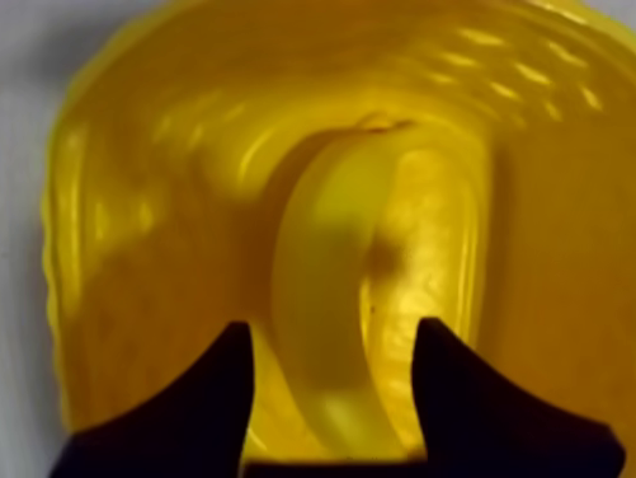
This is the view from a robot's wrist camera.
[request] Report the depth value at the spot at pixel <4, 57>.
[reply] ~8.5 inches
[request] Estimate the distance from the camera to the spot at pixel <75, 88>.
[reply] ~8.3 inches
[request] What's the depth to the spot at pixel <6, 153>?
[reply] ~8.7 inches
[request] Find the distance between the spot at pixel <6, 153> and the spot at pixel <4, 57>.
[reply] ~2.1 inches
